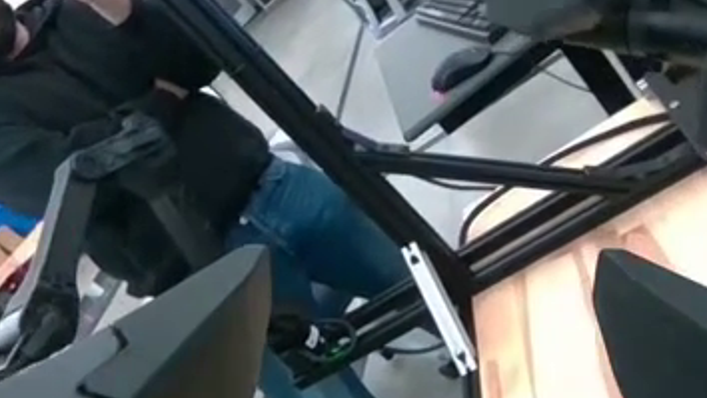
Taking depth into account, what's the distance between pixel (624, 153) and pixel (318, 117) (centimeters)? Approximately 34.9 cm
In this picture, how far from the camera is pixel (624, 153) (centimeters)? Approximately 72.5 cm
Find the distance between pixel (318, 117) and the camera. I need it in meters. Approximately 0.672 m
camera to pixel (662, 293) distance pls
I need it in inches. Approximately 3.4 in
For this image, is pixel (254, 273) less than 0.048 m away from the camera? No
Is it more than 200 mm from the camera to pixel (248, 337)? No
